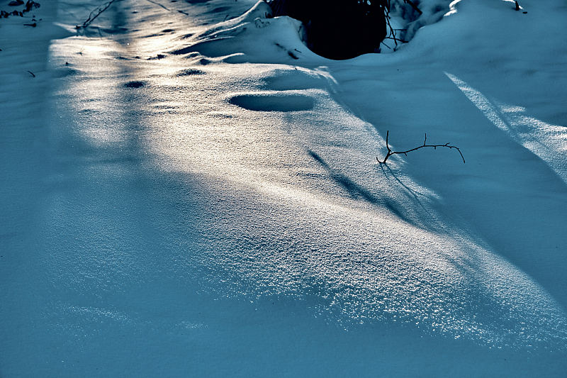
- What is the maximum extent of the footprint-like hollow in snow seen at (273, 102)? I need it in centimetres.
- 29.3 cm
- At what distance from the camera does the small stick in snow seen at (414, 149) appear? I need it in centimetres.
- 159.1 cm
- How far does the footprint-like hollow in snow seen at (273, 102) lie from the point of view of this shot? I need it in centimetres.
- 182.8 cm
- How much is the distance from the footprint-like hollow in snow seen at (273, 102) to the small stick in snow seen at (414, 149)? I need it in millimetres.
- 515 mm
